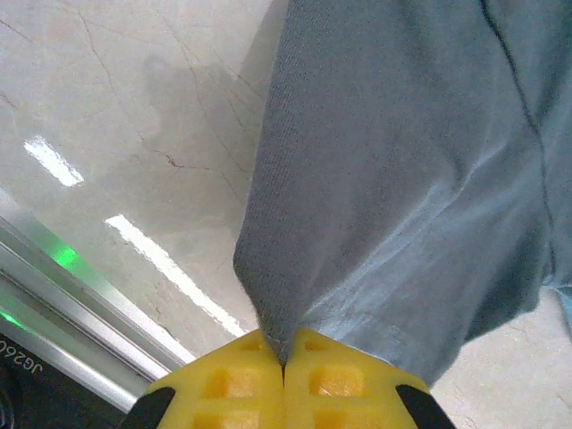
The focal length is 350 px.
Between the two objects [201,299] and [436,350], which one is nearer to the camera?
[201,299]

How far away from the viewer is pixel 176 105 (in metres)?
0.14

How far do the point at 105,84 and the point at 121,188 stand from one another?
0.128 feet

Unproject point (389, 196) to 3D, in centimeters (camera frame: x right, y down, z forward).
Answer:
(4.6, -0.8, 15.0)

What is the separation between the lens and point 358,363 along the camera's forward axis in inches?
2.81

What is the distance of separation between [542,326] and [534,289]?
0.05m

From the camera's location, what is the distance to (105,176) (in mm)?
137

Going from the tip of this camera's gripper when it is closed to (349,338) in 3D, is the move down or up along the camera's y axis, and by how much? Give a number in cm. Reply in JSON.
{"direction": "down", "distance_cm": 3.0}

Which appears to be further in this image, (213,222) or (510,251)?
(510,251)

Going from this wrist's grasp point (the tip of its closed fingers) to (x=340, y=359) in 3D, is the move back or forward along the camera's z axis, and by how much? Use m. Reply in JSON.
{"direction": "back", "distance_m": 0.020}

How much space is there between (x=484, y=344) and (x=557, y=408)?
104 mm

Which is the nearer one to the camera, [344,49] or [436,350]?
[344,49]

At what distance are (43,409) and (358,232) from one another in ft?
0.54

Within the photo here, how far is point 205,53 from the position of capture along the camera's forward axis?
0.13 m

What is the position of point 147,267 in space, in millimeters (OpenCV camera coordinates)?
(-58, 23, 153)

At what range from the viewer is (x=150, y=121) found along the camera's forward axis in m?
0.14

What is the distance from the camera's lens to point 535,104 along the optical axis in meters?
0.16

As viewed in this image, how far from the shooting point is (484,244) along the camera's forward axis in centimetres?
19.1

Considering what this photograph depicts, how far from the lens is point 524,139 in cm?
16.9

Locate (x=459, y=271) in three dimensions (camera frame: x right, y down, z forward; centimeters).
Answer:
(9.9, 3.1, 19.3)

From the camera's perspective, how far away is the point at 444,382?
0.719ft

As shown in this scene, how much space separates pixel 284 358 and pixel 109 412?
5.66 inches

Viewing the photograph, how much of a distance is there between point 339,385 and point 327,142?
89mm

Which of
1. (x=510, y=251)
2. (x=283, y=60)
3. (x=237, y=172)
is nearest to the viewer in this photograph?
(x=283, y=60)

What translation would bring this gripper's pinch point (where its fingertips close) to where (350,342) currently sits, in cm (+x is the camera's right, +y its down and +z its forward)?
(3.7, 3.3, 9.6)

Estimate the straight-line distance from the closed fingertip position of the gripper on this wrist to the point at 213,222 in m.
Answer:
0.07

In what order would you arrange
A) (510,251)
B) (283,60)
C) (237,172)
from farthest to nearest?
(510,251)
(237,172)
(283,60)
